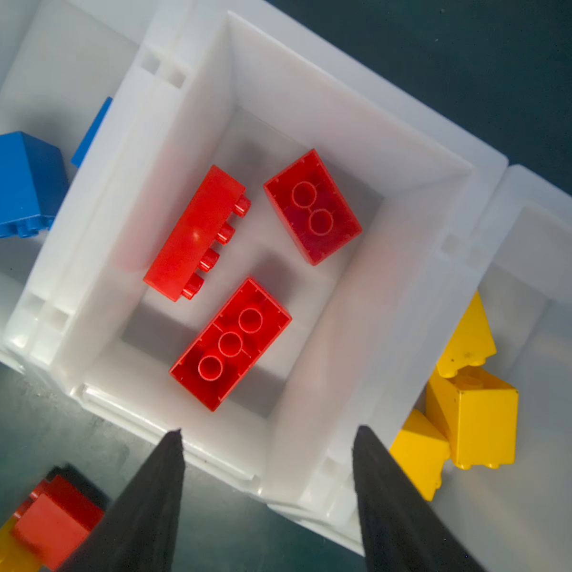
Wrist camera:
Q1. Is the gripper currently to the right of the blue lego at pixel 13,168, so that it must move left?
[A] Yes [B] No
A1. A

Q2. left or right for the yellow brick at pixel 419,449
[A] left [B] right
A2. B

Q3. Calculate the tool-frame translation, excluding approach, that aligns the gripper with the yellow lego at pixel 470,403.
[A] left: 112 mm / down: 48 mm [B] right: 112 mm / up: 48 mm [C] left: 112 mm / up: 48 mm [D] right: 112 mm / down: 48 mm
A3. D

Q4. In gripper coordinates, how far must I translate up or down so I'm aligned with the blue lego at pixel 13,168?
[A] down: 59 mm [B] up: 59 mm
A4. B

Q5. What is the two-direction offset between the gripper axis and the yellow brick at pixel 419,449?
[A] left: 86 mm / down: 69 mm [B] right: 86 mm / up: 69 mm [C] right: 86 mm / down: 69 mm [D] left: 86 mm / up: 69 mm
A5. C

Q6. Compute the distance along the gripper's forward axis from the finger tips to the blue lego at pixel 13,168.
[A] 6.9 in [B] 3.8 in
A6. B

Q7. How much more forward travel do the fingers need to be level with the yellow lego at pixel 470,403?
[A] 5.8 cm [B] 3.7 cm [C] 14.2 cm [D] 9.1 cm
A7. A

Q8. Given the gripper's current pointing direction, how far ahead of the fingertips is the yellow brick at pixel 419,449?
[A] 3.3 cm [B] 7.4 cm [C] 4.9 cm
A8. C

